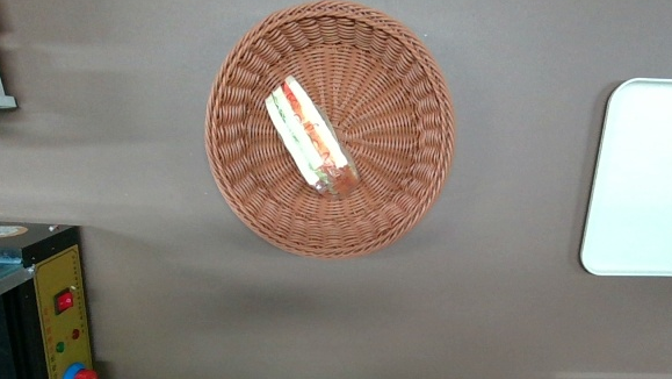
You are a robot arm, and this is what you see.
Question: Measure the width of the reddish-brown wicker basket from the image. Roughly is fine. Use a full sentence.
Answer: Side to side, the width of the reddish-brown wicker basket is about 29 cm.

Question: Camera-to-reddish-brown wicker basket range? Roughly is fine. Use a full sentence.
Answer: The range from the camera to the reddish-brown wicker basket is 55 cm.

